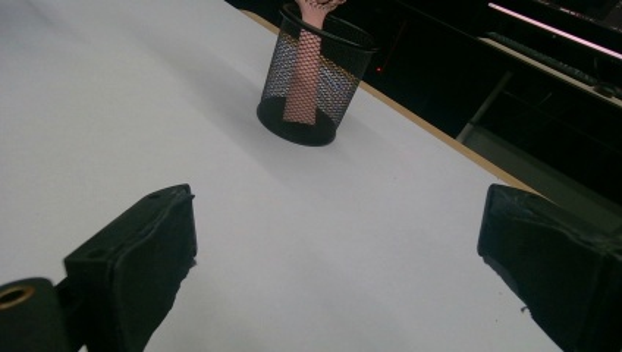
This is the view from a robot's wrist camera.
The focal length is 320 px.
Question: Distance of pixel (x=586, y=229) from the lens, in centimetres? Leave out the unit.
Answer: 6.5

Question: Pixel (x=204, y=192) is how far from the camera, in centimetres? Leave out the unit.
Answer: 20.7

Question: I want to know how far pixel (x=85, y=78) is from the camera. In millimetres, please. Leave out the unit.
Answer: 259

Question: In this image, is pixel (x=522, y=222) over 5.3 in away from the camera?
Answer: No

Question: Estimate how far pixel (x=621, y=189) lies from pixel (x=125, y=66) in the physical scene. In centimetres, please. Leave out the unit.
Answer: 177.8

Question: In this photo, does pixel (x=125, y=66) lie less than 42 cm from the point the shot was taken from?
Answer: Yes

